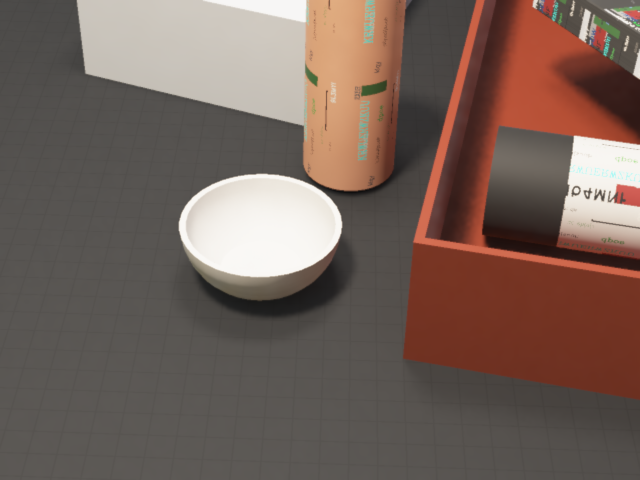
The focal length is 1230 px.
Estimate, in the real 3D scene, the distance from the bowl located at (260, 235) to the point at (462, 122). Report lengths in cm. Return JSON.
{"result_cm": 13.9}
What's the z-distance of the bowl located at (260, 235) from the camera? Report lengths in cm. Return JSON.
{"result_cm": 66.9}
Is the point at (526, 235) nearer to the point the photo was taken from than the point at (233, 76)? Return JSON.
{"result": true}
What is the distance between the camera and the point at (206, 398)? Report lengths in cm. Return JSON.
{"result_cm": 58.4}
How far off is the point at (72, 1) from whoever took this picture? Report lengths in cm. Return JSON.
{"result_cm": 87.4}
I'd like the distance from the camera to the point at (64, 29). Report lengths in cm. Return JSON.
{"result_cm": 84.4}
